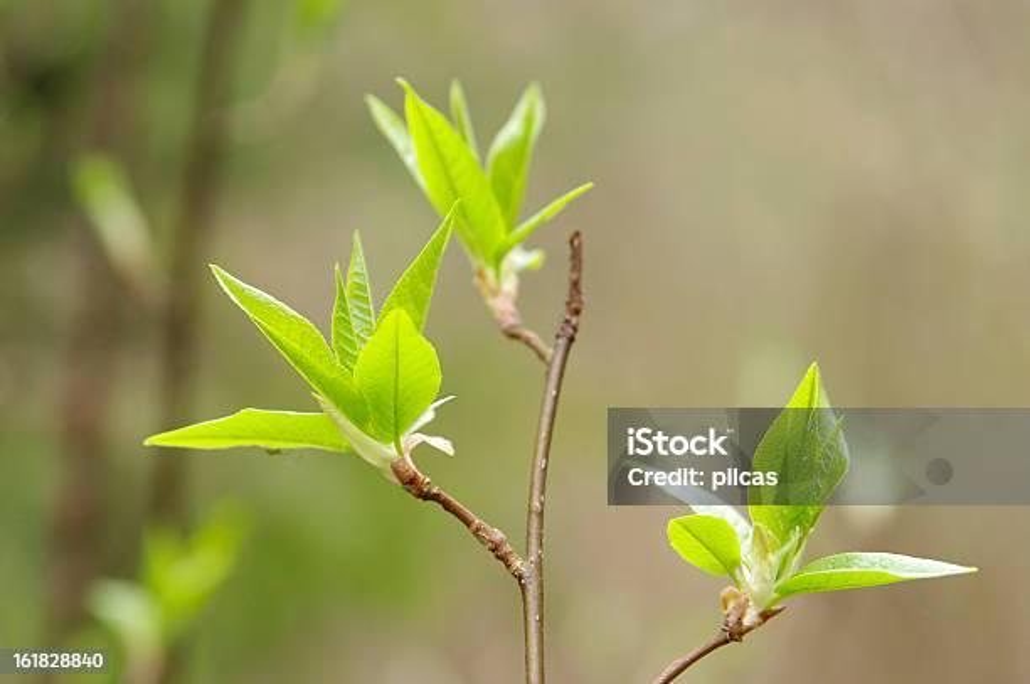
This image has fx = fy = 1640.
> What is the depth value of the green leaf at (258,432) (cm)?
28.2
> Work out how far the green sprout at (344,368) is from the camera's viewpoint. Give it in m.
0.288
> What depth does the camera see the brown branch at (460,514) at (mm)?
284
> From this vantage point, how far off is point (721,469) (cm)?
30.8
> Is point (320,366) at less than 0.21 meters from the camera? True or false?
False.
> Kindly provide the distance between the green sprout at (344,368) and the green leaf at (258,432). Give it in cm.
1.9
